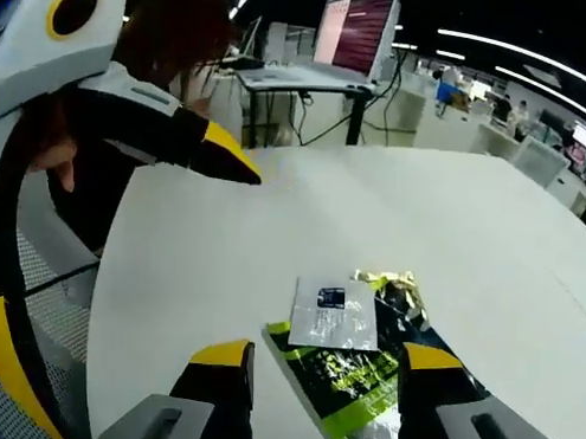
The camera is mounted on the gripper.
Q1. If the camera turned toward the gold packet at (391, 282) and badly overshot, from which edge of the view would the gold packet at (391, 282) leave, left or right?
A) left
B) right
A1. A

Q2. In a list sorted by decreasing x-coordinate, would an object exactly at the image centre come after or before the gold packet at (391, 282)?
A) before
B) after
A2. B

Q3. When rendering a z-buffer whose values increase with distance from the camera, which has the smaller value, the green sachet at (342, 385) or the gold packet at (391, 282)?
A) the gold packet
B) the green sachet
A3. B

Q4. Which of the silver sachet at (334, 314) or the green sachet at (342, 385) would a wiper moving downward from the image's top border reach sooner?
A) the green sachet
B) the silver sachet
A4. B

